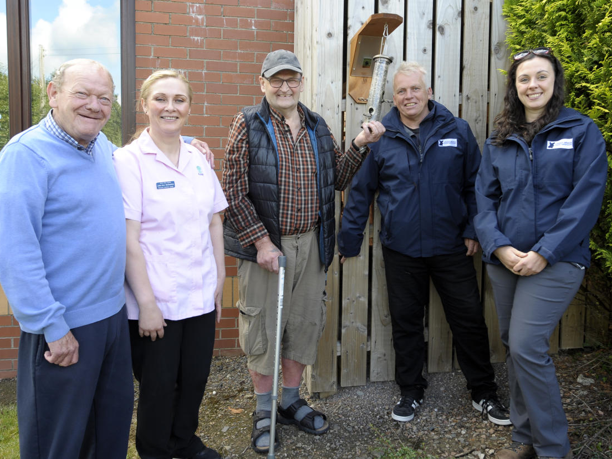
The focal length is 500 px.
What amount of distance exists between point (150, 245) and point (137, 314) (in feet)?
1.12

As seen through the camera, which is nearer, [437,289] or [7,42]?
[437,289]

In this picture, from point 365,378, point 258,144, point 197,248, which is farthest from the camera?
point 365,378

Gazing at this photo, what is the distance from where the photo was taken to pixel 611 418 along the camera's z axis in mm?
3149

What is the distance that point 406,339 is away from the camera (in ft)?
11.4

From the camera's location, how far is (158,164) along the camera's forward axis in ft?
7.97

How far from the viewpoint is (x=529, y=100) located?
9.21ft

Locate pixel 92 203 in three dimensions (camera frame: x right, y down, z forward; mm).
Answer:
(-876, -106, 2044)

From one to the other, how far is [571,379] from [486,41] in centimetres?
258

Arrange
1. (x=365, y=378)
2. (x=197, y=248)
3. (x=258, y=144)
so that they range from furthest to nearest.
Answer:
(x=365, y=378) → (x=258, y=144) → (x=197, y=248)

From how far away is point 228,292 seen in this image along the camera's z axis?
175 inches

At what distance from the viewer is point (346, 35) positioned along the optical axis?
363 cm

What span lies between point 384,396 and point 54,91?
2972mm

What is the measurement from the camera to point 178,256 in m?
2.43

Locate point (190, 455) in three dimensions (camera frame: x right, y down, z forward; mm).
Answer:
(-655, 1286, 2839)

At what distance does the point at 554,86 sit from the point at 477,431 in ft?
7.14

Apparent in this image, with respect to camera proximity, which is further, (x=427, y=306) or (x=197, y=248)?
(x=427, y=306)

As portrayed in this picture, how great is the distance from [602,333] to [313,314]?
7.87 feet

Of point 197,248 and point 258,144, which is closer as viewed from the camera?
point 197,248

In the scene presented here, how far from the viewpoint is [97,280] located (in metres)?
2.07

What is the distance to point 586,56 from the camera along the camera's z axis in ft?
9.89

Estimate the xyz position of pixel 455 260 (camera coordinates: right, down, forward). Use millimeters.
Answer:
(1001, 205, 3331)

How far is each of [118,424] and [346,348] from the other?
73.9 inches
